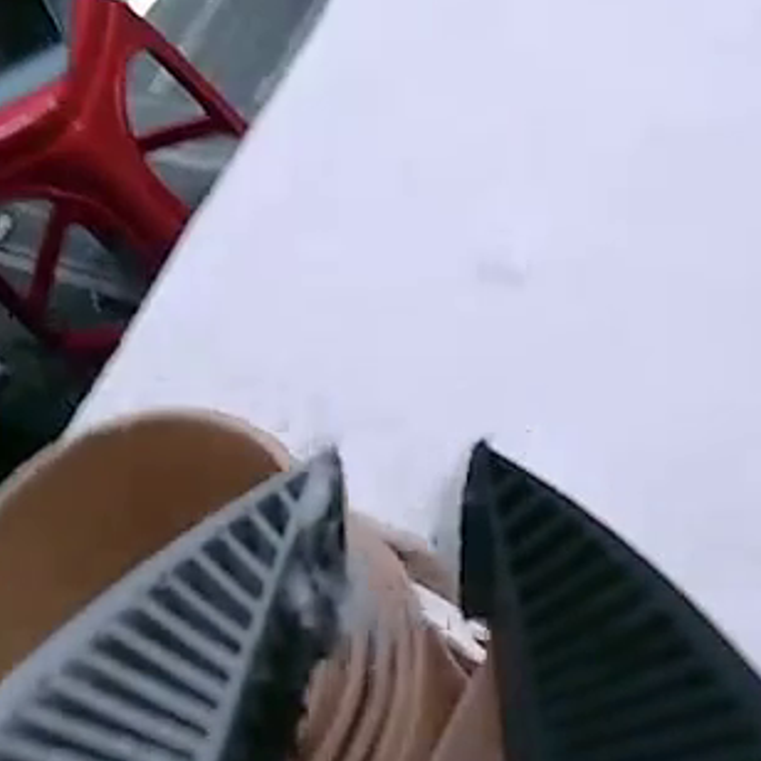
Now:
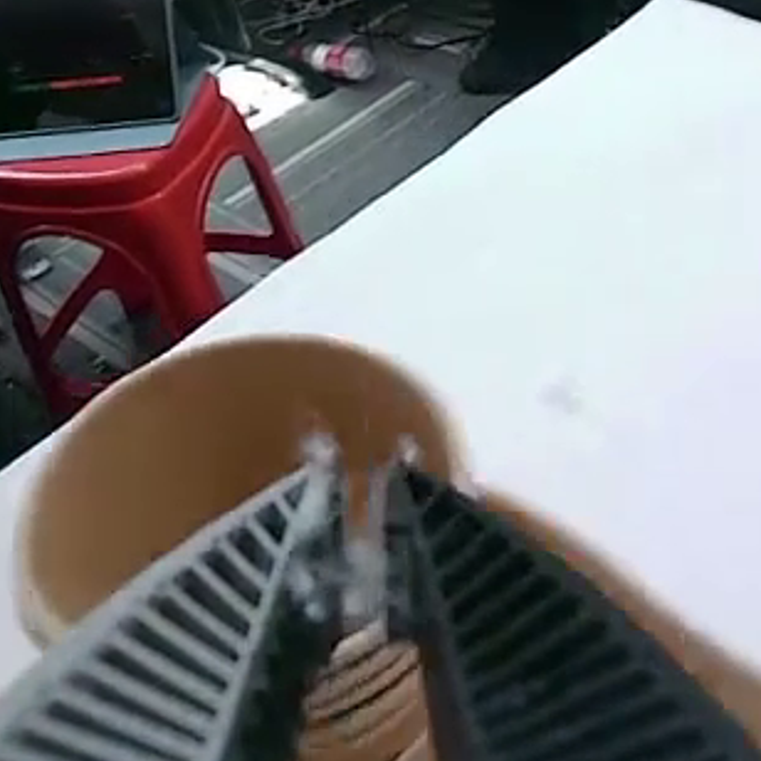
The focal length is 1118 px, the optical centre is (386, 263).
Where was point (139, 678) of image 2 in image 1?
on the gripper
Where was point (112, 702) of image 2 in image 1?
on the gripper
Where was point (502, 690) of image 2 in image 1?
on the gripper
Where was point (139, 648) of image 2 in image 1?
on the gripper
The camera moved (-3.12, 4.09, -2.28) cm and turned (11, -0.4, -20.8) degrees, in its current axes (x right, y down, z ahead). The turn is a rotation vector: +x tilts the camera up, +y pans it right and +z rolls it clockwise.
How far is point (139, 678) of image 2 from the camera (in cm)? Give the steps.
Same point in image 1: it moves with the camera, so can't triangulate
Estimated depth ≈ 9.0 cm
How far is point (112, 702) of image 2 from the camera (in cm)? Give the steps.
Same point in image 1: it moves with the camera, so can't triangulate
Estimated depth ≈ 8.8 cm
